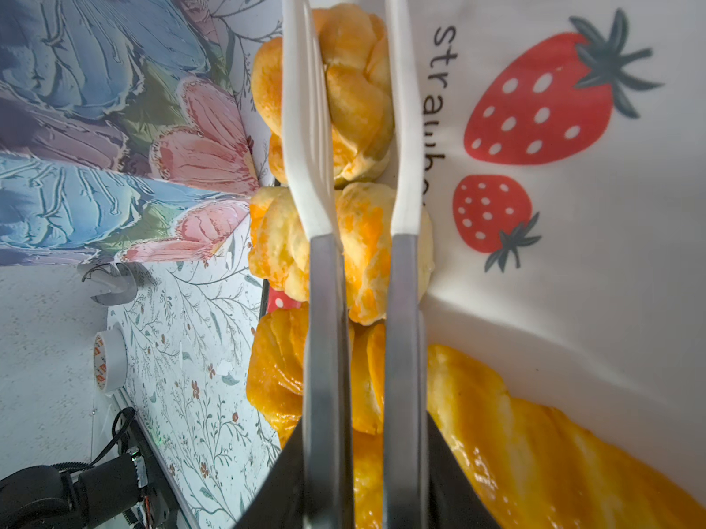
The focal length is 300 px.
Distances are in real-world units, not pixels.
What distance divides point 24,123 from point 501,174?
22.7cm

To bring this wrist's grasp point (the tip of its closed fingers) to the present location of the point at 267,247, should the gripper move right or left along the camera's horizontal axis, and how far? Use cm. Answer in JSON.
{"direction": "left", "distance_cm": 4.8}

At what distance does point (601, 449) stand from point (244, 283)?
25.1 cm

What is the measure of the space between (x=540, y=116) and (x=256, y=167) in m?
0.207

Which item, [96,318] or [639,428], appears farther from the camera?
[96,318]

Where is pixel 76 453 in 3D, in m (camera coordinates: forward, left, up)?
(0.657, 0.577, -0.370)

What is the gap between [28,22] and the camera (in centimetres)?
16.2

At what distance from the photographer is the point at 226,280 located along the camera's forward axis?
288 mm

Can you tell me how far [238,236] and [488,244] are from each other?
0.715 ft

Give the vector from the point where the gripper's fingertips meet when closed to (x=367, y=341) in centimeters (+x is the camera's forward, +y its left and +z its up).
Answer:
(4.8, -0.3, 1.4)

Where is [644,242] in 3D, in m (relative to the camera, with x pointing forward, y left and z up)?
(0.097, -0.101, 0.007)

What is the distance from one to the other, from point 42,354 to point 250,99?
0.640 metres

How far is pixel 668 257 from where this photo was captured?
93mm

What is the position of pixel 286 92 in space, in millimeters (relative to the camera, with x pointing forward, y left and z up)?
(86, 19, 47)

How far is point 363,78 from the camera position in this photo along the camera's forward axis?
12.7cm

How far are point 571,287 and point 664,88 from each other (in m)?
0.069

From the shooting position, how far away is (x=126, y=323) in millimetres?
490

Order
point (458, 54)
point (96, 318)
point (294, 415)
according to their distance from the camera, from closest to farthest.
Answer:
point (458, 54), point (294, 415), point (96, 318)

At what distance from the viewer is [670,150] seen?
0.092 meters

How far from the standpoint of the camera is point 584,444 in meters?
0.094

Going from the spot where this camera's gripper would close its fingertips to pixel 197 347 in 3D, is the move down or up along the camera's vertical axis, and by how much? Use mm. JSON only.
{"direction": "down", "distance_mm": 36}

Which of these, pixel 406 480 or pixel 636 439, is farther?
pixel 636 439

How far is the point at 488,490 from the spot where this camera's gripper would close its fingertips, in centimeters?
4.8

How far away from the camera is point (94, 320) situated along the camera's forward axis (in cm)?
61.4

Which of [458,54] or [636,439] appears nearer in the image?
[636,439]

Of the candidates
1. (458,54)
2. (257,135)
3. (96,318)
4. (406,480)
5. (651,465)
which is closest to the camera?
(406,480)

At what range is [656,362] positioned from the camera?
96mm
